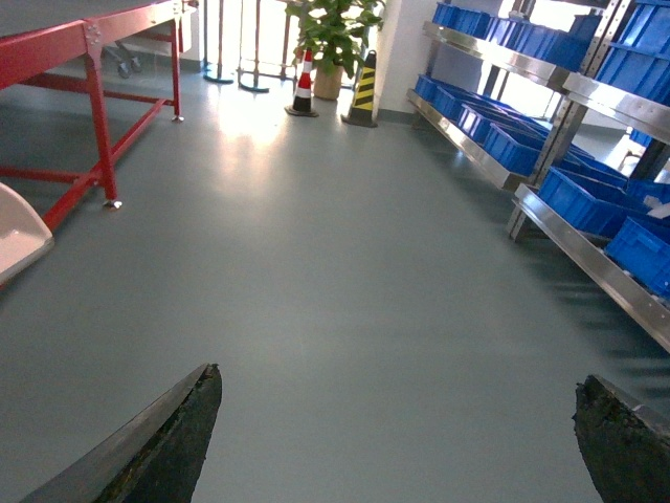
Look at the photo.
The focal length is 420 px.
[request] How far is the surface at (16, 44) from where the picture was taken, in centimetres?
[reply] 110.1 centimetres
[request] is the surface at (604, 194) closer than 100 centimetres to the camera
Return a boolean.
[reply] false
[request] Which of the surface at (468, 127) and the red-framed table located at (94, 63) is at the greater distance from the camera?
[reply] the surface at (468, 127)
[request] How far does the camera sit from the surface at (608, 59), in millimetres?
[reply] 1804 millimetres
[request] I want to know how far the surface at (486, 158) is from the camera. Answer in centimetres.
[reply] 260.5 centimetres
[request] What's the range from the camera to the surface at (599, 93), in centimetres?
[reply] 179.1 centimetres
